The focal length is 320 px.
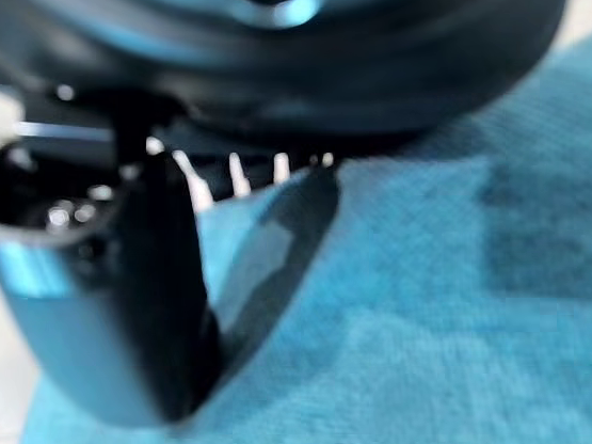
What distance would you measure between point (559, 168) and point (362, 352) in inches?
2.74

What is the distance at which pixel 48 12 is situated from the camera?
0.040 meters

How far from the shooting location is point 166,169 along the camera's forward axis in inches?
2.80

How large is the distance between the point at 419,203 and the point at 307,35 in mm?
66

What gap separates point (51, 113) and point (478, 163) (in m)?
0.100

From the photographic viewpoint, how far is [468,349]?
0.073 m

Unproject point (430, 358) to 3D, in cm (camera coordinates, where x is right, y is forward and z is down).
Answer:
(3.2, 7.6, 3.2)

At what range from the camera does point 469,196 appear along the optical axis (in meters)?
0.089

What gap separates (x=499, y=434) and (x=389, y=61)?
7.4cm

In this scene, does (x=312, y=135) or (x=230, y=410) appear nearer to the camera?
(x=312, y=135)

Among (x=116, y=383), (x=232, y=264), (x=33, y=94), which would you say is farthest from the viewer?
(x=232, y=264)

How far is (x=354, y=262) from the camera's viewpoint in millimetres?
96

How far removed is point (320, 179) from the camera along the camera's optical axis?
11.5cm

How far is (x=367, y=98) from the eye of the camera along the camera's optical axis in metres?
0.053

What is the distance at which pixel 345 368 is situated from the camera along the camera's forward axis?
84 millimetres

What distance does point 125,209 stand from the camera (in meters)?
0.061

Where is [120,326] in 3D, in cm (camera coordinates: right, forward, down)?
(-3.7, 6.8, 2.2)

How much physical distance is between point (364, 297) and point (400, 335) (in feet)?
0.046

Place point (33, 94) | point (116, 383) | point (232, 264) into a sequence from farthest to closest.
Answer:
point (232, 264)
point (116, 383)
point (33, 94)

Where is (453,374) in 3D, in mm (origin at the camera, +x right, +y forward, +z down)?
(36, 72, 34)

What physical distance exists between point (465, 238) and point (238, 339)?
0.074m

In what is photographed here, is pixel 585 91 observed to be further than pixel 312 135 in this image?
Yes

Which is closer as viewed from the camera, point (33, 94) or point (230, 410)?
point (33, 94)
